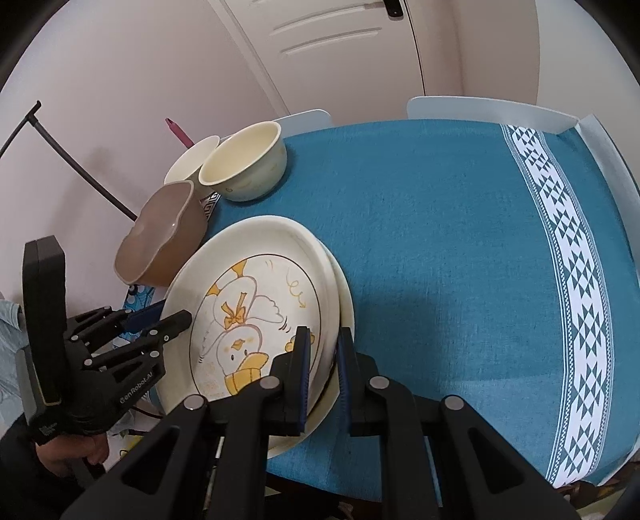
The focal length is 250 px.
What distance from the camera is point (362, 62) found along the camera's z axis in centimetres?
79.3

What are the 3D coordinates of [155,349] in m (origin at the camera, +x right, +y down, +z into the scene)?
(-0.116, 0.053, 0.136)

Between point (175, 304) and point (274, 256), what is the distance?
9.9cm

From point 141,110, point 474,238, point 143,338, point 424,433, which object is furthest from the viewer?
point 141,110

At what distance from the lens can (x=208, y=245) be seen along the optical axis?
185mm

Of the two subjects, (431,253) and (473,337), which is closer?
(473,337)

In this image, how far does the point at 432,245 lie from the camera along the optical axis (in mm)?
177

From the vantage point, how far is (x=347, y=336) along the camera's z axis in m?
0.104

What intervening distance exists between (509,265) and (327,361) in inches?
6.05

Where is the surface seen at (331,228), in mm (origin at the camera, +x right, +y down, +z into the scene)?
(8, -38, 213)

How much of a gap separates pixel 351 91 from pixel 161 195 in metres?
1.086

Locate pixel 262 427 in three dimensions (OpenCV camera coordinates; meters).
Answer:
(-0.016, 0.043, 0.057)

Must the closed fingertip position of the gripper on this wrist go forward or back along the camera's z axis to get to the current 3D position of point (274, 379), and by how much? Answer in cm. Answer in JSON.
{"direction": "back", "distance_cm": 5.5}

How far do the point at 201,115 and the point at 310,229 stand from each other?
33.50 inches

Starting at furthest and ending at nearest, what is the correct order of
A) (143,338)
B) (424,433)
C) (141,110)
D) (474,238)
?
1. (141,110)
2. (474,238)
3. (143,338)
4. (424,433)

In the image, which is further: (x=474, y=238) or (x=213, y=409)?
(x=474, y=238)

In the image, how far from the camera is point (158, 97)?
0.516 m

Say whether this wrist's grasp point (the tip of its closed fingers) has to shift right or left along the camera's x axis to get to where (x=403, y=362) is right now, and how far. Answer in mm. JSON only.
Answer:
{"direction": "right", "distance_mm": 54}

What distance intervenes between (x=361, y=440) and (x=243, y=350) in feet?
0.345

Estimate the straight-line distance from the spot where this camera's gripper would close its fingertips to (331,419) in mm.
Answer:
74

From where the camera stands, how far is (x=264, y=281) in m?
0.171

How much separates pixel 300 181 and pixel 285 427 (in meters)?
0.235

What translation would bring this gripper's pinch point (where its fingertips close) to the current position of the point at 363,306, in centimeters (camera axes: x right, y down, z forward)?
(3.0, -1.1, 5.0)

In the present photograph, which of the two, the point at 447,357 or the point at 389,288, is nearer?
the point at 447,357

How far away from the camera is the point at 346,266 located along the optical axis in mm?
196

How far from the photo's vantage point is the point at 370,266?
18.9cm

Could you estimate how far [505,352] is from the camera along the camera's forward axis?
129 millimetres
